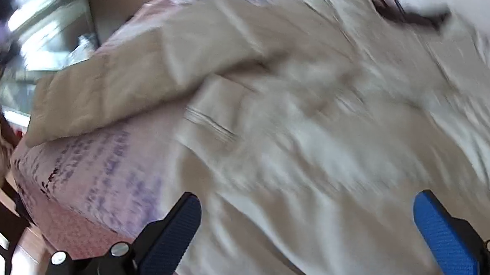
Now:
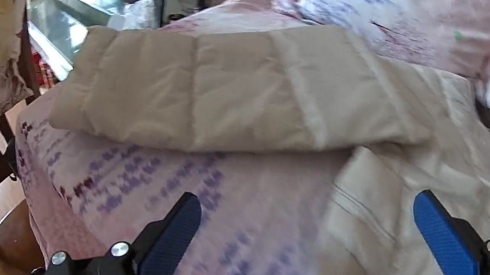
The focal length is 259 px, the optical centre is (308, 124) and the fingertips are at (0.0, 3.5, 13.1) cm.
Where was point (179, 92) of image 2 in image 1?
[94, 92]
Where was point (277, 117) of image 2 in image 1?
[151, 79]
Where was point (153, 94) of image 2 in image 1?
[80, 100]
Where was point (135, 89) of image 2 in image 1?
[69, 102]
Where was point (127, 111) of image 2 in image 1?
[67, 117]
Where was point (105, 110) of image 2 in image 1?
[54, 122]
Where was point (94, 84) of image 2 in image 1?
[45, 111]
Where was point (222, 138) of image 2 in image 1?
[119, 108]
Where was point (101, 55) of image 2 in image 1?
[46, 92]
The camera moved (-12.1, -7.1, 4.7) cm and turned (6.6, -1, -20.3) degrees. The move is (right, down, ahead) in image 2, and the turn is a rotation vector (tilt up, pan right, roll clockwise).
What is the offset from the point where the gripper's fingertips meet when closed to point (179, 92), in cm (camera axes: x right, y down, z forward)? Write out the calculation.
Match in image 1: (94, 92)
Lens distortion: too large to triangulate
Estimated depth: about 19.5 cm
Right of the camera: about -10.7 cm
Down from the camera: about -2.6 cm
From the fingertips = (right, down, depth) - fingertips = (-10.7, -2.6, 19.5) - (0.0, 3.5, 13.1) = (-10.7, -6.1, 6.4) cm
Would the fingertips close on that exact spot? no
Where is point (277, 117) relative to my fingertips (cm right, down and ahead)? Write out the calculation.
Match in image 1: (151, 79)
Lens distortion: too large to triangulate
Estimated depth: about 20.7 cm
Right of the camera = (x - centre x) * depth / focal length = (277 - 308) * 20.7 / 259 = -2.5 cm
Down from the camera = (y - centre y) * depth / focal length = (117 - 124) * 20.7 / 259 = -0.6 cm
From the fingertips = (right, down, depth) - fingertips = (-2.5, -0.6, 20.7) - (0.0, 3.5, 13.1) = (-2.5, -4.1, 7.6) cm
Would the fingertips close on that exact spot? no
